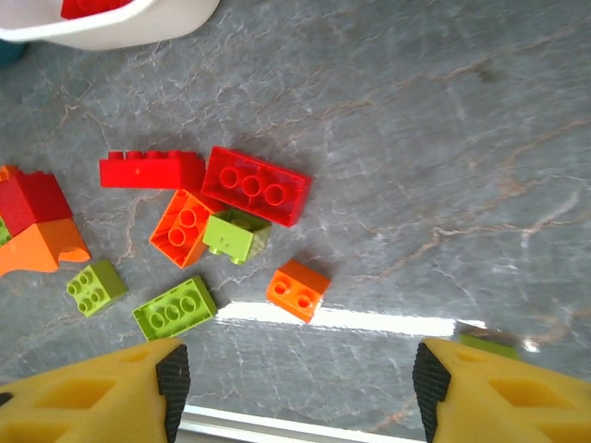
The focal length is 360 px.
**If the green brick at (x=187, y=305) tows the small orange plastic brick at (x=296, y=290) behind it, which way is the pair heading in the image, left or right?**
left

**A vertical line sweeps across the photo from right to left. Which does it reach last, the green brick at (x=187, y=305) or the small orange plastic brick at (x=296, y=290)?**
the green brick

